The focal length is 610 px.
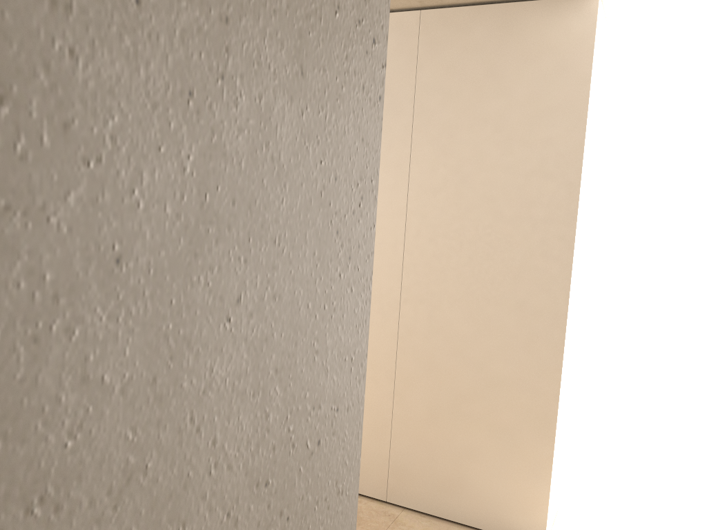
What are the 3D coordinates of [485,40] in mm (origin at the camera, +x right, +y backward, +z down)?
(605, -2800, -1028)

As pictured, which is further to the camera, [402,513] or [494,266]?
[402,513]

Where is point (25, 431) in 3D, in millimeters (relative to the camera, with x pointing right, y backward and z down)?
(-124, -231, 63)

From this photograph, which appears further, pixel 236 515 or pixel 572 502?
pixel 572 502

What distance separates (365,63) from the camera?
46 centimetres

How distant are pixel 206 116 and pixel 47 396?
0.15 m

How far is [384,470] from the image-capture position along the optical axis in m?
3.18

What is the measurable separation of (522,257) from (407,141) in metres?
0.79

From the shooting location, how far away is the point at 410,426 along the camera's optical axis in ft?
10.2

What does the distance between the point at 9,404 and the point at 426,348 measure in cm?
287

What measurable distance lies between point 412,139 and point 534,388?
131 centimetres

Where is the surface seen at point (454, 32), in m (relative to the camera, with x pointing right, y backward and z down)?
(0.47, -2.86, -1.09)

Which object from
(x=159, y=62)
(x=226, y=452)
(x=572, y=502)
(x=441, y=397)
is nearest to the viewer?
(x=159, y=62)

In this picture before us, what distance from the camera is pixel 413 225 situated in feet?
9.90

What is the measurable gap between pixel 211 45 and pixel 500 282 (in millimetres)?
2659

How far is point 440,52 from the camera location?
290 cm

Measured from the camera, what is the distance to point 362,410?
0.52 meters

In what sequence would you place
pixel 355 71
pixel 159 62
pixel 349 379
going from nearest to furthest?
pixel 159 62
pixel 355 71
pixel 349 379

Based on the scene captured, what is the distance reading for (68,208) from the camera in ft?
0.78

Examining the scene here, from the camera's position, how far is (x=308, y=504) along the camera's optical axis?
1.46 ft

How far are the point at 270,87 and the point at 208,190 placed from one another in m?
0.08

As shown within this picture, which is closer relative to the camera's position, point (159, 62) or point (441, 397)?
point (159, 62)

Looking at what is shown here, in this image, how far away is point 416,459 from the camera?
3.10 m
